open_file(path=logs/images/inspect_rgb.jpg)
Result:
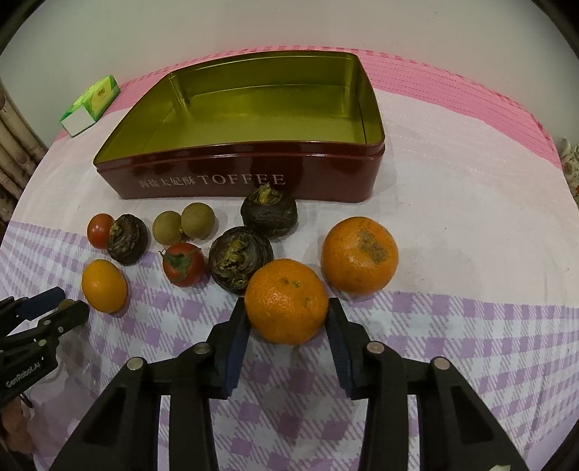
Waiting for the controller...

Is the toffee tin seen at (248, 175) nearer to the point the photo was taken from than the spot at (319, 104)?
Yes.

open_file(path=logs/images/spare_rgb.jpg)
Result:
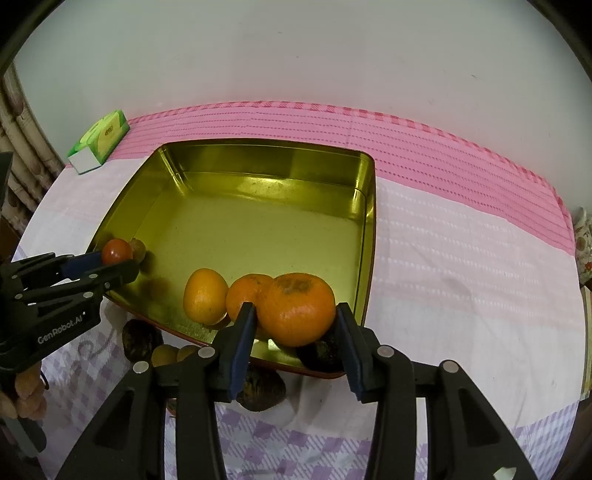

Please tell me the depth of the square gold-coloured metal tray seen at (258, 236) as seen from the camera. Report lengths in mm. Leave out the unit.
202

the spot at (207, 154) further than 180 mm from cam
Yes.

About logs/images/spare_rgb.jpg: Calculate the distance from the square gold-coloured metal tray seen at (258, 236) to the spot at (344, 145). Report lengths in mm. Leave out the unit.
166

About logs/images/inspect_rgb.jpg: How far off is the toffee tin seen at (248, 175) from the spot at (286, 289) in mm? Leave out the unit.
77

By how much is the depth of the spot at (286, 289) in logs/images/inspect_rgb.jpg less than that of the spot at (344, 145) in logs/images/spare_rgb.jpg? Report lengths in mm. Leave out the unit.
167

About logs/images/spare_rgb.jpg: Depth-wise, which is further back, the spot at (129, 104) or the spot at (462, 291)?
spot at (129, 104)

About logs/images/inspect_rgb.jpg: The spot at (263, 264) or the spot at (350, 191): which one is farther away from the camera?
spot at (350, 191)

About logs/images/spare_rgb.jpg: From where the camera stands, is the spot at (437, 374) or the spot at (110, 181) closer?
spot at (437, 374)

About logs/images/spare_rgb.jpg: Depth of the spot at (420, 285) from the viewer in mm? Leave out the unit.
170

